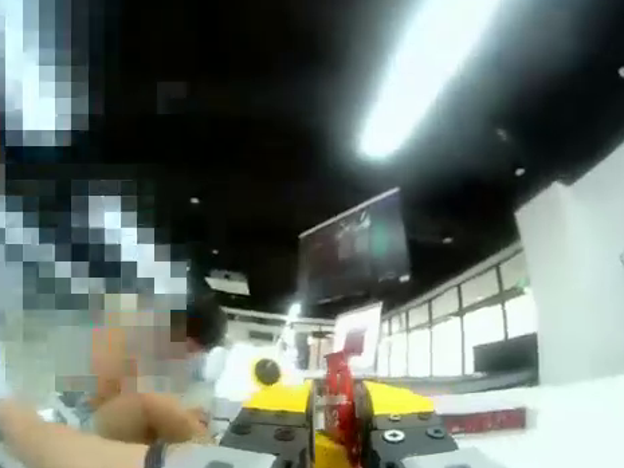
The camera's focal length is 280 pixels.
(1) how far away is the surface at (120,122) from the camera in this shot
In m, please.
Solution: Measured from the camera, the surface at (120,122) is 2.138 metres away.
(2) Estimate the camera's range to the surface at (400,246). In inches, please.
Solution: In camera coordinates, the surface at (400,246) has a depth of 35.3 inches.
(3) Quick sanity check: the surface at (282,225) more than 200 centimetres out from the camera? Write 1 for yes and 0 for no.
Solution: 1
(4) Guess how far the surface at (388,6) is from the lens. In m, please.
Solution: Looking through the camera, the surface at (388,6) is about 1.366 metres away.
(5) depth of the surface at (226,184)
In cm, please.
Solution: The surface at (226,184) sits 287.5 centimetres from the camera.
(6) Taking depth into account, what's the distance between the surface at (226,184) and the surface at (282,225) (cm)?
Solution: The distance of the surface at (226,184) from the surface at (282,225) is about 86.1 centimetres.
